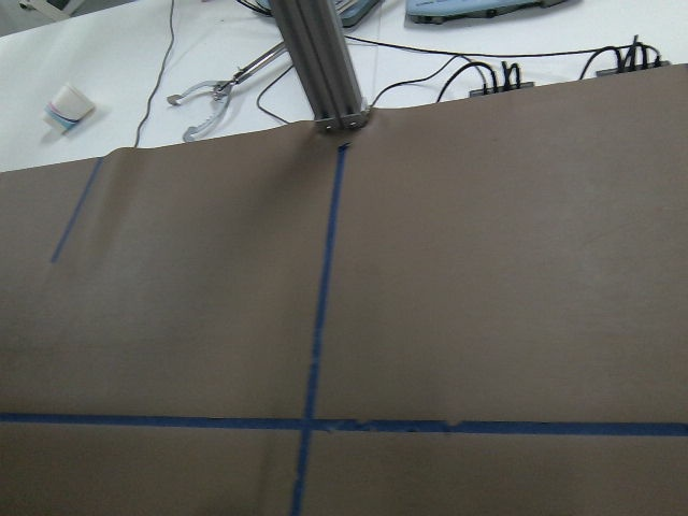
**Where along the depth axis is the spot at pixel (354, 203), counting from the camera? Answer in mm.**
578

**Which is nearest the camera out of the spot at pixel (326, 112) and the spot at pixel (61, 158)?**
spot at pixel (326, 112)

**Out of the spot at pixel (52, 27) and the spot at pixel (202, 400), which one is the farther away?**
spot at pixel (52, 27)

